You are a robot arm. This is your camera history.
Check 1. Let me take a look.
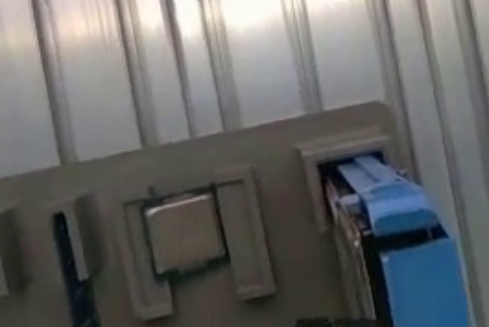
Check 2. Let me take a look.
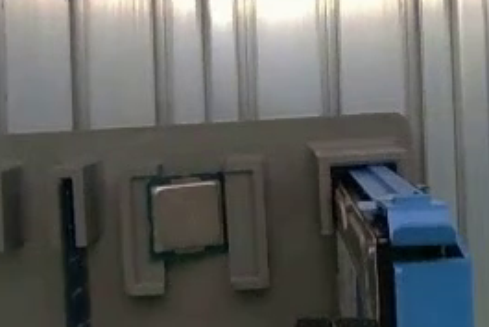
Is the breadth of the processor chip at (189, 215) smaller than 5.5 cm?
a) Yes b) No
a

